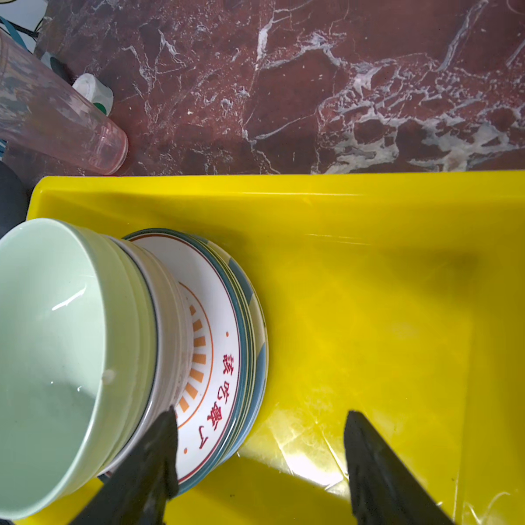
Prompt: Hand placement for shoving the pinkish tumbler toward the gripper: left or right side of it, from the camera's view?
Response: Left

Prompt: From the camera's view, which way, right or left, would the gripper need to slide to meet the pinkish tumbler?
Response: Left

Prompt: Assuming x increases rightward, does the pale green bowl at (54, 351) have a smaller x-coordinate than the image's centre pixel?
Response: Yes

